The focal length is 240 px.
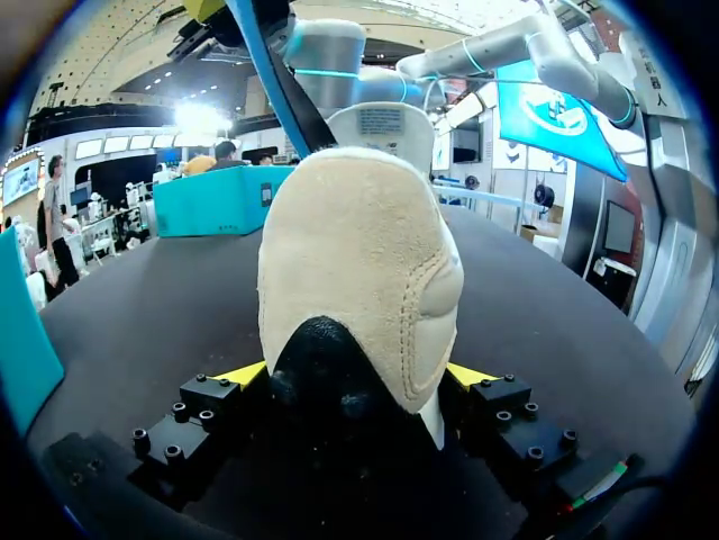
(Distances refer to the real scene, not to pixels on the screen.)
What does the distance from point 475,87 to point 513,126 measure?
4.606 meters

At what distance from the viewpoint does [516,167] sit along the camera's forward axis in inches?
126.31

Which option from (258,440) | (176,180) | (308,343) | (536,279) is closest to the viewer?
(308,343)

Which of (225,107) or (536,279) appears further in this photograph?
(225,107)

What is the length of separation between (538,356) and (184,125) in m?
7.238

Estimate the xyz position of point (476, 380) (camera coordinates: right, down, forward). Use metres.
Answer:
(0.048, 0.042, 0.080)

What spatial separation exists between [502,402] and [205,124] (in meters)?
7.464

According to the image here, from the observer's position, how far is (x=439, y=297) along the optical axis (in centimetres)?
6.4

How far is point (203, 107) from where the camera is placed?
13.845 ft

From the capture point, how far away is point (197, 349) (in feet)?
0.480

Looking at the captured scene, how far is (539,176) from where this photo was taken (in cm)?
257.4

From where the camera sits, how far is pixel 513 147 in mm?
3149

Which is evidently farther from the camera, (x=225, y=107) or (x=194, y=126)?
(x=225, y=107)

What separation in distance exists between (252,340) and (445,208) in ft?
2.760

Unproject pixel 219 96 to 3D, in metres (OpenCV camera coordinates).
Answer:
(-3.816, -4.986, 4.335)

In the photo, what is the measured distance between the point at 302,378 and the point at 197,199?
0.516 m

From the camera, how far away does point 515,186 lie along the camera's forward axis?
334.2 cm

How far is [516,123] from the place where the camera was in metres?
0.931

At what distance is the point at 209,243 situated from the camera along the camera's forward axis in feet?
1.291

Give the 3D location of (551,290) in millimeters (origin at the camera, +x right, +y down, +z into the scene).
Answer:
(266, 20, 245)

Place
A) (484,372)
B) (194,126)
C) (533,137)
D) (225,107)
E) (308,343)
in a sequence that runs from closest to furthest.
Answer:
1. (308,343)
2. (484,372)
3. (533,137)
4. (194,126)
5. (225,107)

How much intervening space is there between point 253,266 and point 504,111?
1.510 meters
